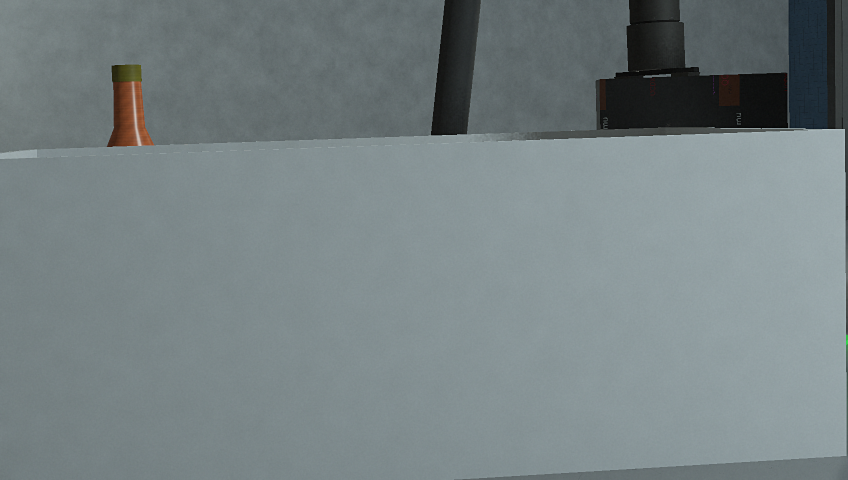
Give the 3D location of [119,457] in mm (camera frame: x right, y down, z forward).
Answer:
(-194, 139, 855)

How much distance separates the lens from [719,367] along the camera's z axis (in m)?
0.891

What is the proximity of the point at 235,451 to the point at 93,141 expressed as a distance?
2993mm

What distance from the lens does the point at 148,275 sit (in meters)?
0.847

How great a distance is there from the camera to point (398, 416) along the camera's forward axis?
2.858 ft

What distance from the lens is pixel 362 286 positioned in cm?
86.1

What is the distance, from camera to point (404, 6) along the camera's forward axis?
165.86 inches

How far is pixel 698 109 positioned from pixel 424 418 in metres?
0.658

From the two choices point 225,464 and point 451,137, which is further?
point 451,137

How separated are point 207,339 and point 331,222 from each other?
10.9 centimetres

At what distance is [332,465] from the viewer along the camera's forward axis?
869 millimetres

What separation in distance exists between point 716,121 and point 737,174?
1.782 feet

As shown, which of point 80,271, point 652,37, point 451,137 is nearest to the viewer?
point 80,271

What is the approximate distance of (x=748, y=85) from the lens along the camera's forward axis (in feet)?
4.603

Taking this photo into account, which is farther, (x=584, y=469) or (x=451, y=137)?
(x=451, y=137)

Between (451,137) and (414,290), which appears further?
(451,137)

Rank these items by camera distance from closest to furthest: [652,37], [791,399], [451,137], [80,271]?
[80,271] → [791,399] → [451,137] → [652,37]

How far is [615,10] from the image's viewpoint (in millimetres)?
4655

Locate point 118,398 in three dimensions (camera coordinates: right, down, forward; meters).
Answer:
(-0.194, 0.101, 0.851)

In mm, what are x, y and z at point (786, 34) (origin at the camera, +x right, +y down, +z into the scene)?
(1378, -781, 5095)

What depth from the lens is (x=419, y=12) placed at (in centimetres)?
424.3

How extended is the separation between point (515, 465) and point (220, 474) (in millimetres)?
192

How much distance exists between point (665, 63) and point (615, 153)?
33.55 inches
